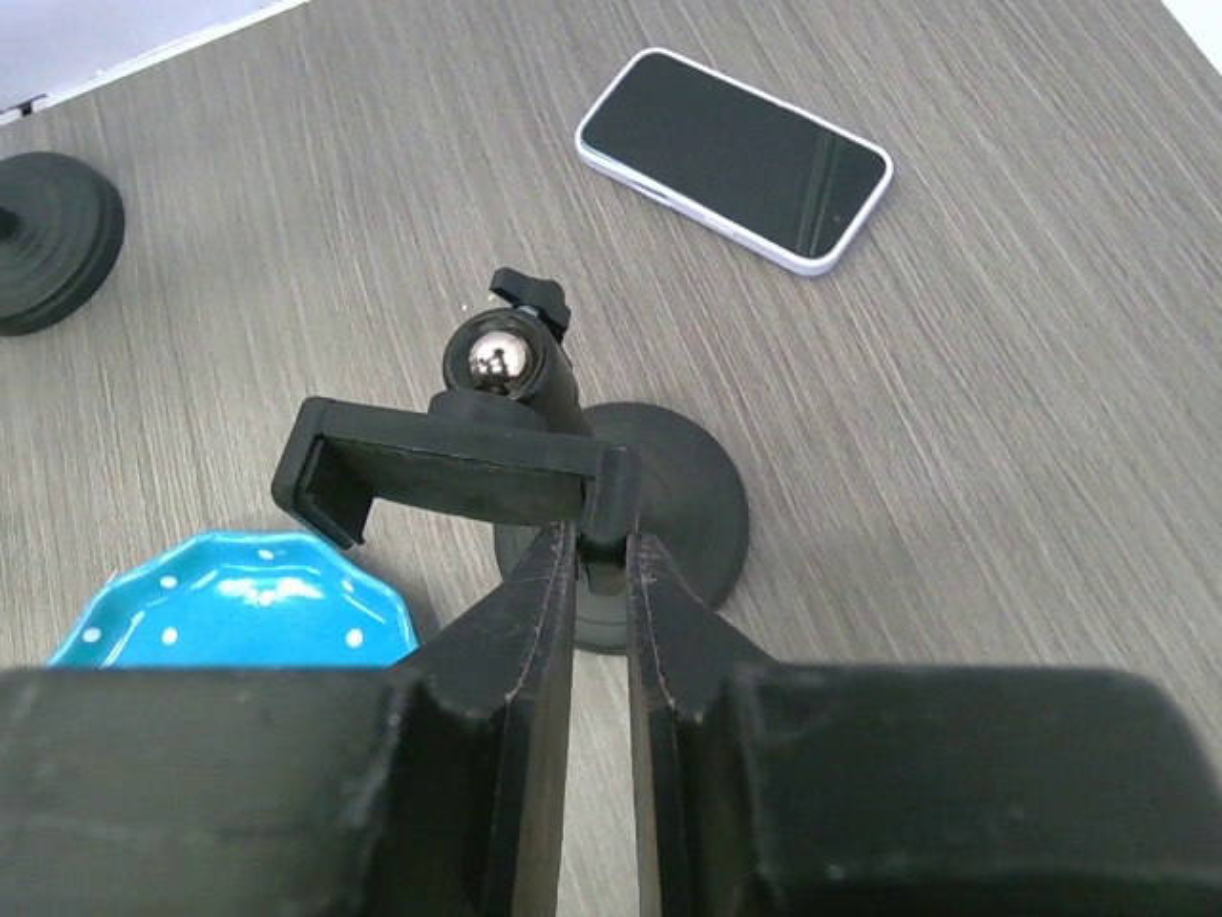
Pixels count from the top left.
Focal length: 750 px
From where this photo was taken, how far away is the phone located at (736, 155)? Answer in mm. Answer in a sentence.

That's 369 millimetres.

The phone located at (736, 155) — real length? Answer in mm. Tell me briefly.

154 millimetres end to end.

Which is the closer of the two, the wood-grain table located at (993, 423) or the shiny ball joint located at (493, 356)? Answer in a sentence.

It's the shiny ball joint.

